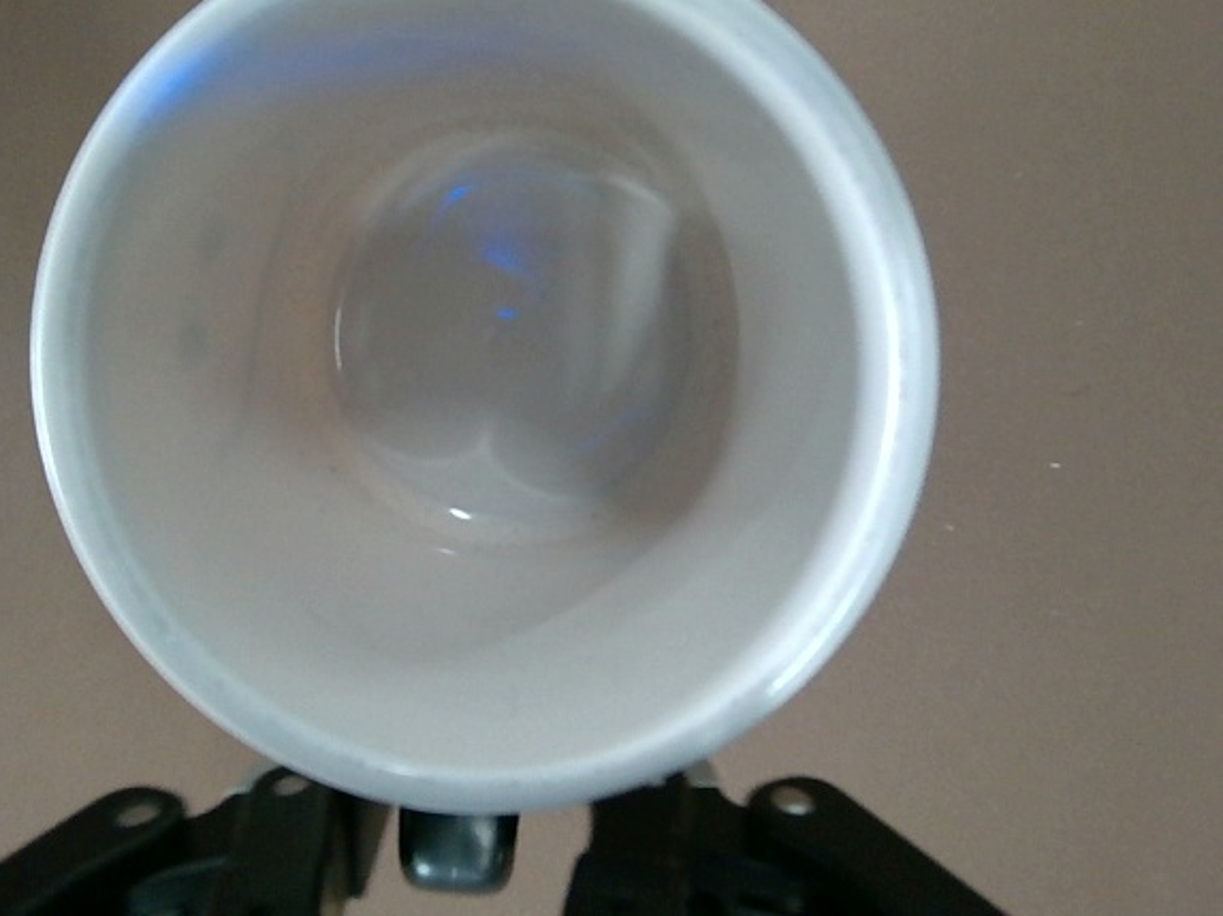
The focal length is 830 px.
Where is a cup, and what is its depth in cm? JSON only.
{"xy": [485, 344], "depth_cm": 16.8}
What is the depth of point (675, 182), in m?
0.16
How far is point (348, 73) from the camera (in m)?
0.11
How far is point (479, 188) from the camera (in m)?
0.16
